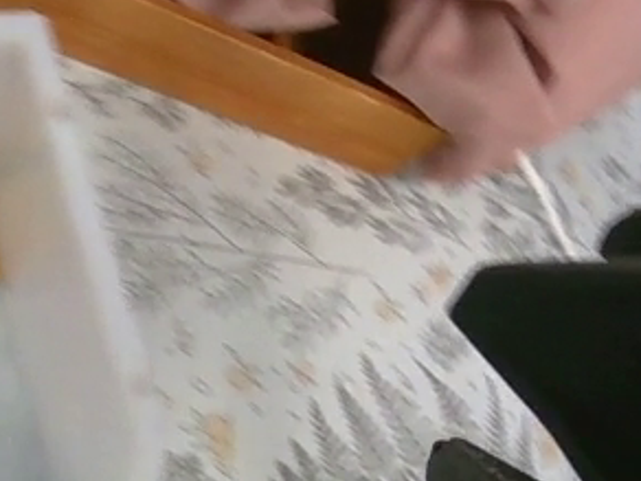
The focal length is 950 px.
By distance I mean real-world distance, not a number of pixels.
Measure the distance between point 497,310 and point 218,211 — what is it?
253 millimetres

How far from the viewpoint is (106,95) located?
0.395 meters

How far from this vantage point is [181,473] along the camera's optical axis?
0.351 meters

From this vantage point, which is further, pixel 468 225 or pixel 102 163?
pixel 468 225

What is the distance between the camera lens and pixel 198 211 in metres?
0.401

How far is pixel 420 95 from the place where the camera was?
41.3 centimetres

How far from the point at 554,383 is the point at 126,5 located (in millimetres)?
259

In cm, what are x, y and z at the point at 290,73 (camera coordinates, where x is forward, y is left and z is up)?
(39.9, 1.4, 6.7)

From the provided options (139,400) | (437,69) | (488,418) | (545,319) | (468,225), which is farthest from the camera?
(468,225)

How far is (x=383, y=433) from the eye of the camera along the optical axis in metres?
0.413

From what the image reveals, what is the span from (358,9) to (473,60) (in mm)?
57

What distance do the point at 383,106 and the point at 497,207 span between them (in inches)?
4.66

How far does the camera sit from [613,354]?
0.153 meters

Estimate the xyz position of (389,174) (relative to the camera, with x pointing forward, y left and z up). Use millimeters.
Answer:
(473, -31, 31)

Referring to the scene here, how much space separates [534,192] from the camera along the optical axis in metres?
0.532

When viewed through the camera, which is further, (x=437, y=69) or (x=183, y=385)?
(x=437, y=69)

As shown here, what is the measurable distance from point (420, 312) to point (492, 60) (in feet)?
0.381

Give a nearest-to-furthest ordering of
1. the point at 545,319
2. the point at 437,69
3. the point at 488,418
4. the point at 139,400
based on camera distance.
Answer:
the point at 545,319 → the point at 139,400 → the point at 437,69 → the point at 488,418

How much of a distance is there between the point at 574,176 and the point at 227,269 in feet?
0.798

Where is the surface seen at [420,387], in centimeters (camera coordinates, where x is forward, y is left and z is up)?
(43.5, -4.4, -6.7)

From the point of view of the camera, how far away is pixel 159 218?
1.271 ft

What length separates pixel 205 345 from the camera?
14.87 inches

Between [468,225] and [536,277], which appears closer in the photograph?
[536,277]
